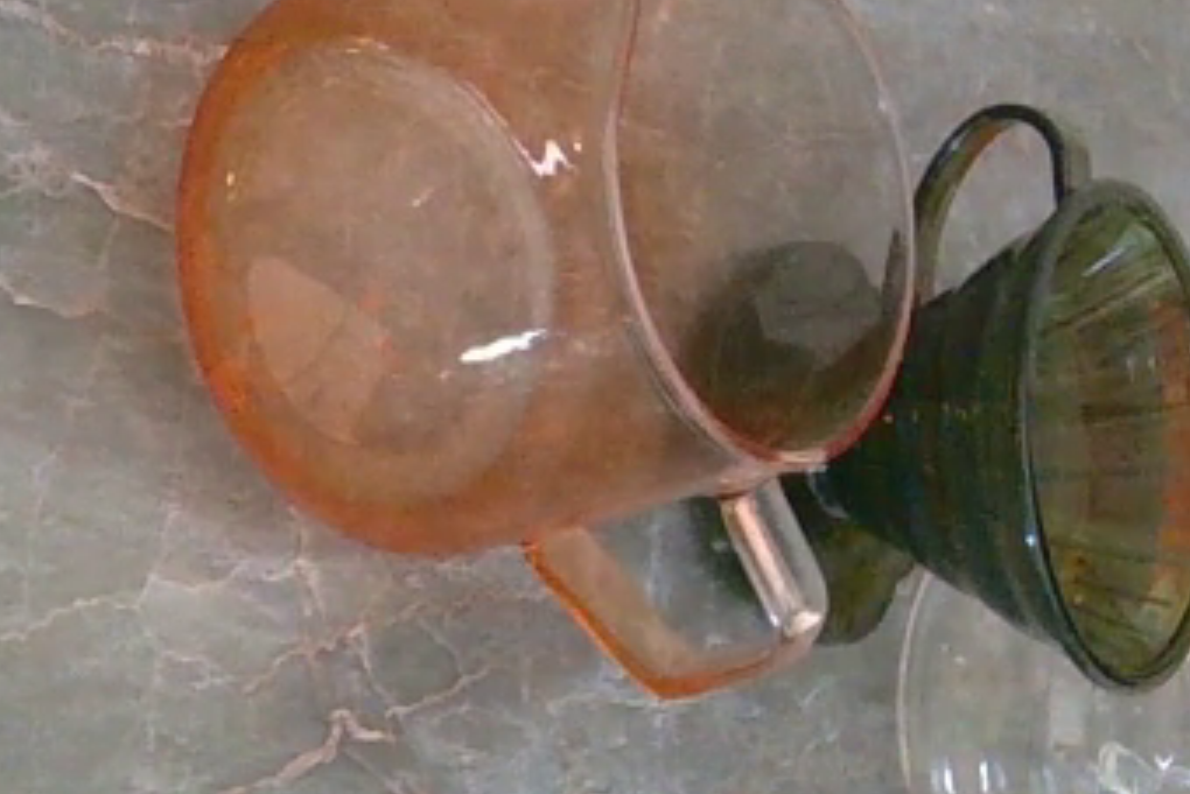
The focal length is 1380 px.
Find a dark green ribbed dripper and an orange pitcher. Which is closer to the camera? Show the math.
Dark green ribbed dripper: pixel (1065, 438), depth ≈ 32.6 cm
Orange pitcher: pixel (505, 264), depth ≈ 22.5 cm
Compare the depths: 22.5 < 32.6
Answer: orange pitcher
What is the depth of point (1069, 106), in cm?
46.6
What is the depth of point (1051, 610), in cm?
25.5
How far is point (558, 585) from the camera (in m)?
0.245
